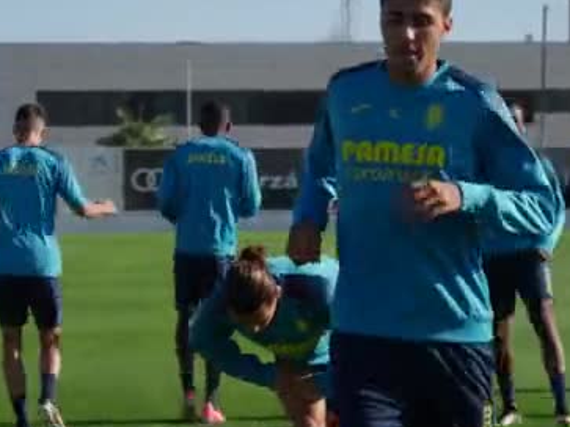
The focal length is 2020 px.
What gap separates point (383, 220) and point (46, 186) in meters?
6.89

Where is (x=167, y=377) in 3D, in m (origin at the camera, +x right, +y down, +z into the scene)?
(-1.00, 1.39, 17.19)

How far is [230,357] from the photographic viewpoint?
8.28 m

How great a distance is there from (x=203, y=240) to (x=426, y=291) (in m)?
7.64

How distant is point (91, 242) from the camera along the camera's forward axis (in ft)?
158

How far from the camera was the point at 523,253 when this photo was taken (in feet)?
43.4

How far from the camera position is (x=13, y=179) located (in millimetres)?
13121

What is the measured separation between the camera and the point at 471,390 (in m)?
6.55

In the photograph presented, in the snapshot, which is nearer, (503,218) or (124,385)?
(503,218)

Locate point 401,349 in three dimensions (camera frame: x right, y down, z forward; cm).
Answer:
(38, 44, 653)

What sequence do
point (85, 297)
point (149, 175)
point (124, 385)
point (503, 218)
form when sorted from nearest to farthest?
point (503, 218) → point (124, 385) → point (85, 297) → point (149, 175)

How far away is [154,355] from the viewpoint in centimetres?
1941

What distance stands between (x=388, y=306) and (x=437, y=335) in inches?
7.1

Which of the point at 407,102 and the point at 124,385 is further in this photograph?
the point at 124,385

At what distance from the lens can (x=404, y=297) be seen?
256 inches

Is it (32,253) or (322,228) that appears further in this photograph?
(32,253)

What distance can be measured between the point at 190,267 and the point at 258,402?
1350mm

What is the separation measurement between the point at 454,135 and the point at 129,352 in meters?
13.5

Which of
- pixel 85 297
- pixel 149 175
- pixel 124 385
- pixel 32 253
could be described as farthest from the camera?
pixel 149 175

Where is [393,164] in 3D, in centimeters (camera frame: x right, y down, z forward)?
(35, -16, 650)

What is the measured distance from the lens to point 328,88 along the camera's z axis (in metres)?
6.75

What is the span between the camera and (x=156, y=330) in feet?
74.2

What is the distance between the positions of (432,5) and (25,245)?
280 inches
